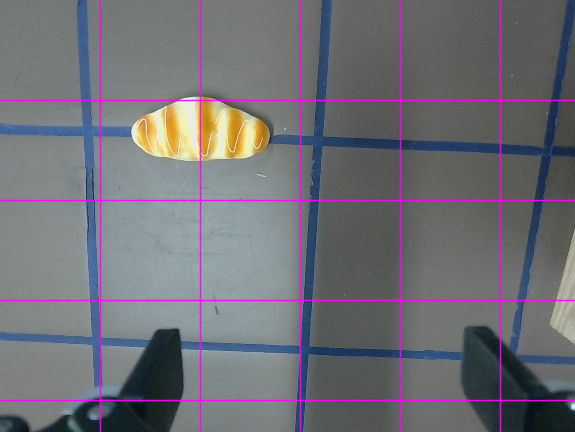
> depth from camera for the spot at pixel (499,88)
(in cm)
47.3 centimeters
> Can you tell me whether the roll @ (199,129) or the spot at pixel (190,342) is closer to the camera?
the roll @ (199,129)
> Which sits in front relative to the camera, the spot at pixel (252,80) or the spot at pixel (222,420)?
the spot at pixel (252,80)
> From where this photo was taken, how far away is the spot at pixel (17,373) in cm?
54.6 centimeters
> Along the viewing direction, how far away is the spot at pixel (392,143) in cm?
48.6 centimeters
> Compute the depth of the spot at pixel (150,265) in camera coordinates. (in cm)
51.6 centimeters
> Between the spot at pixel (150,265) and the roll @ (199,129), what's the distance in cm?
16.3 centimeters
